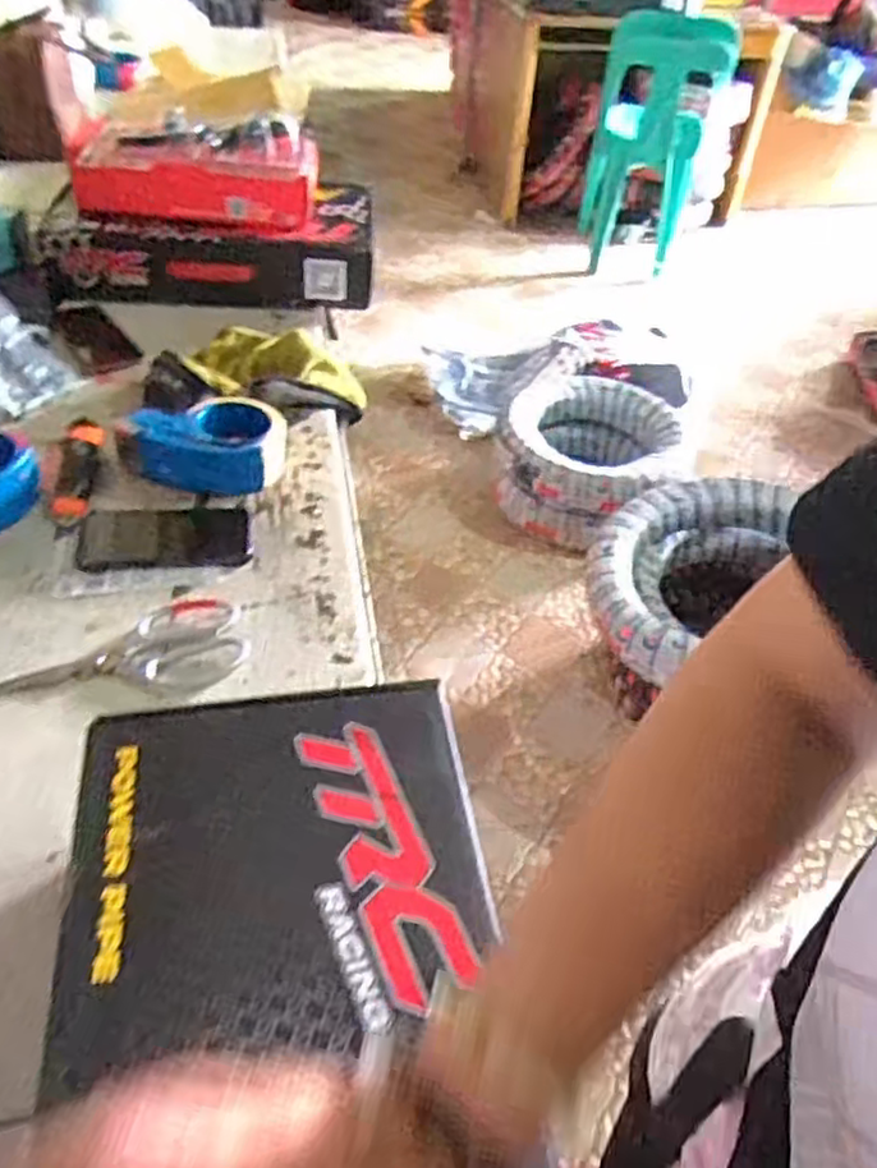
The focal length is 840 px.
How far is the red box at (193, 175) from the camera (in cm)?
115.0
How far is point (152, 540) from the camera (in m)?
0.808
